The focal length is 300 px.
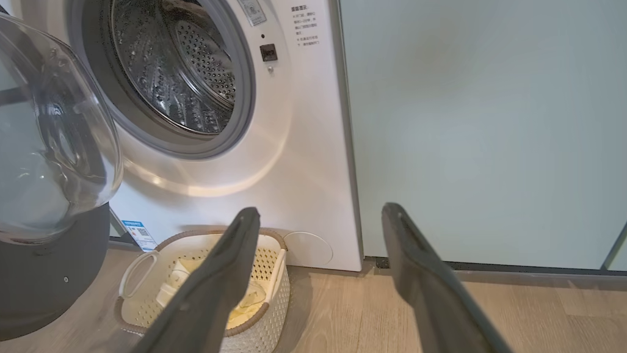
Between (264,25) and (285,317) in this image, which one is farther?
(285,317)

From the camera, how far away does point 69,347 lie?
2.067ft

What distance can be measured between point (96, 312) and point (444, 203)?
2.631ft

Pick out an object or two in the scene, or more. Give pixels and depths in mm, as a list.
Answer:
- basket (262, 330): 469 mm

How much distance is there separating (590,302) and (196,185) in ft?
2.537

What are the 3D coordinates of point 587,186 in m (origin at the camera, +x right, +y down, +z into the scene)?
(0.382, 0.014, 0.395)

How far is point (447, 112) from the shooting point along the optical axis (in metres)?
0.382

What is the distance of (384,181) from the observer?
1.540 ft

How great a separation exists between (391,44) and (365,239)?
0.341m

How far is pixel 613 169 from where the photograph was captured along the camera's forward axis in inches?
14.65

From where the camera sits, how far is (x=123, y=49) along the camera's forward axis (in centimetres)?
53.6

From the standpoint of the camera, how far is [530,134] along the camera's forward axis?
372mm

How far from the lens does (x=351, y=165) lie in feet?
1.552

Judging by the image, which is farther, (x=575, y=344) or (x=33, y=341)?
(x=33, y=341)

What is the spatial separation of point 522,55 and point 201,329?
403 millimetres

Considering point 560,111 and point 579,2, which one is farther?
point 560,111

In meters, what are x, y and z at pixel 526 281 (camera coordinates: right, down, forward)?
(0.419, 0.208, 0.567)

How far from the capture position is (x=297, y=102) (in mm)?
423
